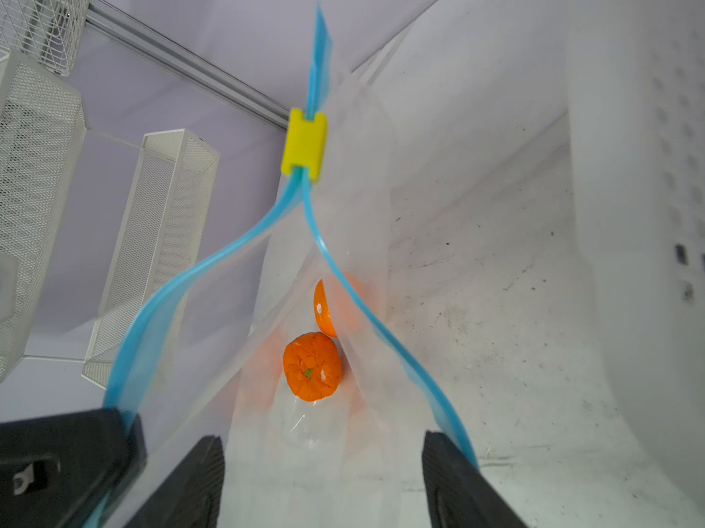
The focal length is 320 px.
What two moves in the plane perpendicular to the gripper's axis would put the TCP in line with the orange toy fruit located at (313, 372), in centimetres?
You'd move 0.3 centimetres left and 12.6 centimetres down.

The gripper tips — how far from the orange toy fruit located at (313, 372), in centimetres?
About 20.4 centimetres straight-line.

